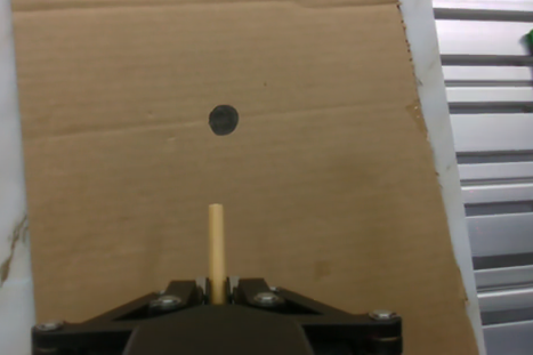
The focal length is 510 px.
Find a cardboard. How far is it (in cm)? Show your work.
Location: (170, 30)
Opposite edges: (24, 148), (429, 148)
Span in the image = 429 - 24 = 405 px
Actual span ~ 28.8 cm
Distance from the camera = focal length * actual span / span in the image = 510 * 28.8 / 405 = 36.3 cm
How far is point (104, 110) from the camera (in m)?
0.346
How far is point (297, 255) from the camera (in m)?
0.350
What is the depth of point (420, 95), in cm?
40.1
